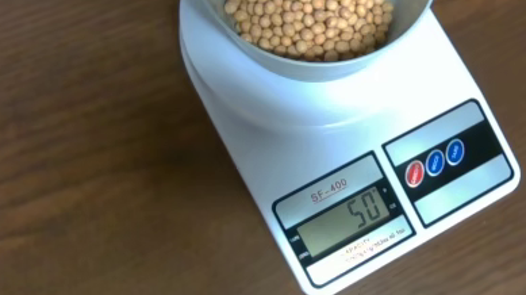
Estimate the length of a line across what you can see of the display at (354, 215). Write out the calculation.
Actual size ≈ 5.0 cm
Opposite edges: (305, 243), (381, 201)
Apparent size = √((381 − 305)² + (243 − 201)²) = 87 px
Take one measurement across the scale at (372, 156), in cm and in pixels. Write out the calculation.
Actual size ≈ 15.0 cm
Opposite edges: (229, 151), (446, 36)
Apparent size = √((446 − 229)² + (151 − 36)²) = 246 px
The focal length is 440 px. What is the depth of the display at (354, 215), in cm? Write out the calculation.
Depth = focal length × actual size ÷ apparent size = 440 × 5.0 ÷ 87 = 25.3 cm
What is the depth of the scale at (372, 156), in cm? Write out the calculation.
Depth = focal length × actual size ÷ apparent size = 440 × 15.0 ÷ 246 = 26.8 cm
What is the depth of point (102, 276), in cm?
25.3
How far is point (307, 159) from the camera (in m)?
0.251
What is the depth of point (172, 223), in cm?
26.1
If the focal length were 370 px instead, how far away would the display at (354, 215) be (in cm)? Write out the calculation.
Depth = focal length × actual size ÷ apparent size = 370 × 5.0 ÷ 87 = 21.3 cm
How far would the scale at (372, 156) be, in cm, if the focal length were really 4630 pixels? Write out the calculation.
Depth = focal length × actual size ÷ apparent size = 4630 × 15.0 ÷ 246 = 282.3 cm
